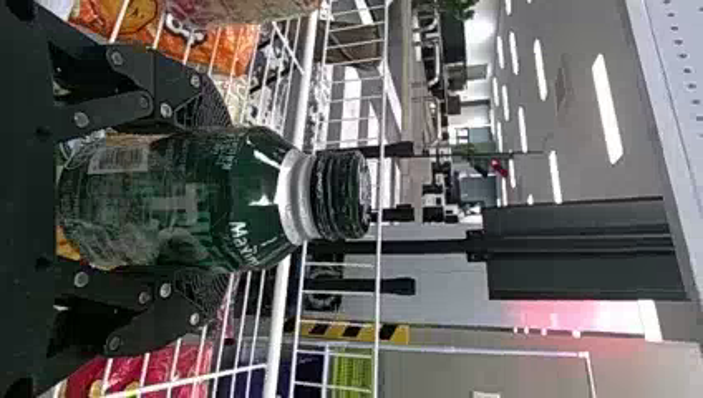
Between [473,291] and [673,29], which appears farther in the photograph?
[473,291]

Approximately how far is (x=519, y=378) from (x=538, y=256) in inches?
31.58

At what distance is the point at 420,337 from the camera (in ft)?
6.10

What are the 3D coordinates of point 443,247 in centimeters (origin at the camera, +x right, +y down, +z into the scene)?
(29.2, 17.1, 121.7)

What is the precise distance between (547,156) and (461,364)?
5160 millimetres

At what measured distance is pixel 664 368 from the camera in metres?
1.59

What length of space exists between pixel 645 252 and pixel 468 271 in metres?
0.87

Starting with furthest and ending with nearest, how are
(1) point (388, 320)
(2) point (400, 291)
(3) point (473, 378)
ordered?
(1) point (388, 320)
(3) point (473, 378)
(2) point (400, 291)

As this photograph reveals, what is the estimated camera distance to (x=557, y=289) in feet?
3.78

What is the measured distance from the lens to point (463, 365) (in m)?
1.73

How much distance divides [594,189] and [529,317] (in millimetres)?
3279

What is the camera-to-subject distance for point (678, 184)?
29.0 centimetres

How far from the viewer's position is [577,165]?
4.81 metres

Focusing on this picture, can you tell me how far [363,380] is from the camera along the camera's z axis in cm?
159.2

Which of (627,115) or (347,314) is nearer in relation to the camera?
(347,314)

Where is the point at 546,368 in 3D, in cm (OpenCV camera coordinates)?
(86.4, 78.3, 162.8)

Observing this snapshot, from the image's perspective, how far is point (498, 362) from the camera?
5.556ft
